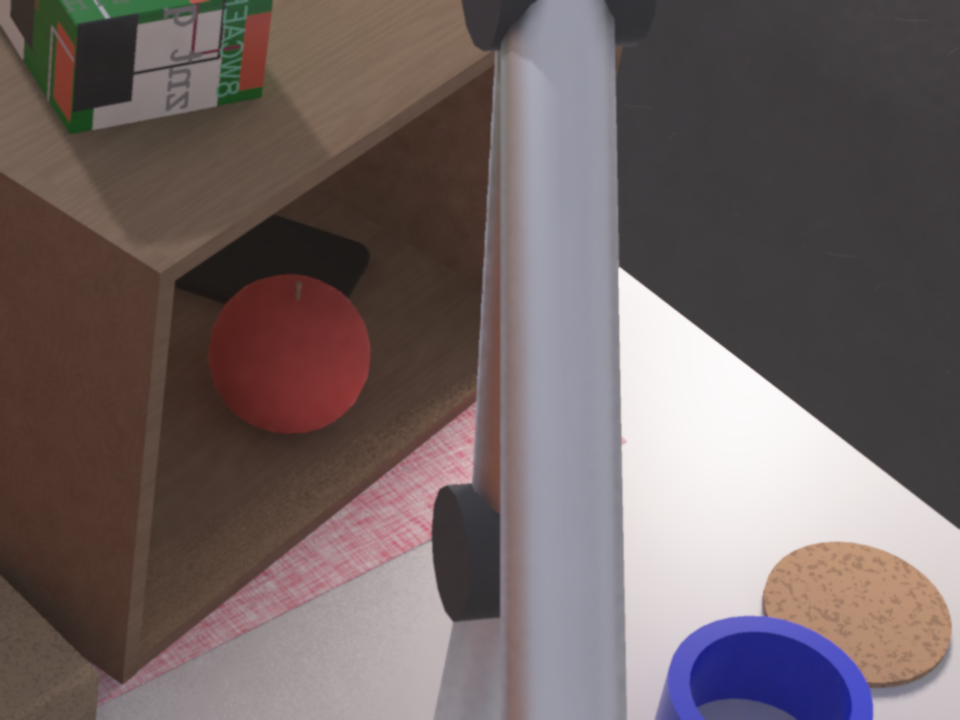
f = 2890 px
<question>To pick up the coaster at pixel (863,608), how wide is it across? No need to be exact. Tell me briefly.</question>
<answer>Around 0.1 m, I'd say.</answer>
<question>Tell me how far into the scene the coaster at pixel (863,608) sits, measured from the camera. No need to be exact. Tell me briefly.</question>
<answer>Roughly 1.4 m.</answer>
